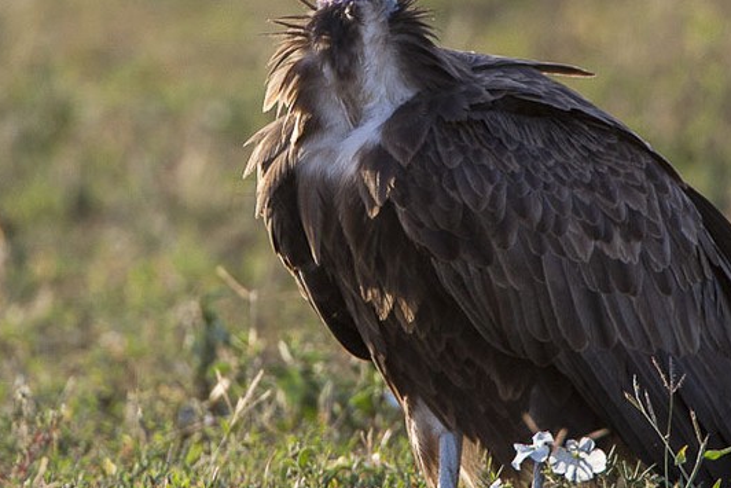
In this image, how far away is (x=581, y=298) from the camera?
9.18 meters

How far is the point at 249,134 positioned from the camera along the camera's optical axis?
17637 millimetres

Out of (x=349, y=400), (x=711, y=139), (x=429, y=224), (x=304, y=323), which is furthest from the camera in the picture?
(x=711, y=139)

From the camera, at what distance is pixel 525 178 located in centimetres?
909

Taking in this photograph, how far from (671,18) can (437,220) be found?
10737 millimetres

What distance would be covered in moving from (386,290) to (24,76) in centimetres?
1084

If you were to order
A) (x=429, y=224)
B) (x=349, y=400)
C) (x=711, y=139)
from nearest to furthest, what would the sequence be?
(x=429, y=224)
(x=349, y=400)
(x=711, y=139)

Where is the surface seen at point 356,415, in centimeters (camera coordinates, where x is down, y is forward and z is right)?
(54, 1110, -3)

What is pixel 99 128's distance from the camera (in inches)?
715

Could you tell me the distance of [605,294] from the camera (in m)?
9.25

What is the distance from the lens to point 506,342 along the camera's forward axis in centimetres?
910

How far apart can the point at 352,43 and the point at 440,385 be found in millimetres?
949

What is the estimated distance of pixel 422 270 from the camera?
354 inches

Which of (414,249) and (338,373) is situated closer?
(414,249)

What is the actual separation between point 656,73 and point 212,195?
9.50 feet

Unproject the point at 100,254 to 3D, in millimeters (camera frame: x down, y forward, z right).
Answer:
(48, 15446, -1164)

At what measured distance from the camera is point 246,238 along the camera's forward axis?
15.5 m

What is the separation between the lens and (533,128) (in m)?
9.35

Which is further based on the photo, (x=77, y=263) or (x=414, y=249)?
(x=77, y=263)

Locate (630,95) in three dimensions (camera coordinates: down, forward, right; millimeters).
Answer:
(-747, 17607, 1332)

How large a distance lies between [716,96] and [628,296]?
807 cm

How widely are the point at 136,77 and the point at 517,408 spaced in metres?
10.6

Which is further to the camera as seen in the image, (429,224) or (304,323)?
(304,323)
